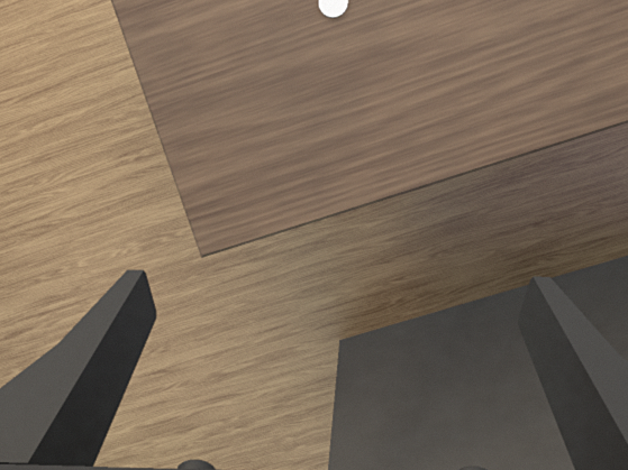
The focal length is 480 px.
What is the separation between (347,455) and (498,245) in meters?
0.625

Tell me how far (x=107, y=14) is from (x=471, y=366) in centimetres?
104.0

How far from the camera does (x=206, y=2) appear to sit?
1.147 feet

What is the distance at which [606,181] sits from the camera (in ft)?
3.325

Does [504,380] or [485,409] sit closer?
[485,409]

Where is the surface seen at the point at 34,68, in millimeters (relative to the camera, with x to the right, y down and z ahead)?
(-627, -373, 1092)

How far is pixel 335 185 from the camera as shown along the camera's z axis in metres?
0.356

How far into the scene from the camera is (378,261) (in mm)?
1074

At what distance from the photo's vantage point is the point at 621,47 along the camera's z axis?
1.079ft

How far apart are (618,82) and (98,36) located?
1.067 m

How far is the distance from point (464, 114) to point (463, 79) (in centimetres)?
2.5

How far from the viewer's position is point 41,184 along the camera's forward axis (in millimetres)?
1120

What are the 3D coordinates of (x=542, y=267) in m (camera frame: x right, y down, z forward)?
(0.510, 0.073, 1.045)

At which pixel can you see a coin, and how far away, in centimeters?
[333, 1], 34.0 centimeters

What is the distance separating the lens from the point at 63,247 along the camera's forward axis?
1.133 m

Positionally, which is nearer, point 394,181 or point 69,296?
point 394,181

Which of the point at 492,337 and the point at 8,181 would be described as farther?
the point at 8,181

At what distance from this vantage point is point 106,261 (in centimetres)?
112.8
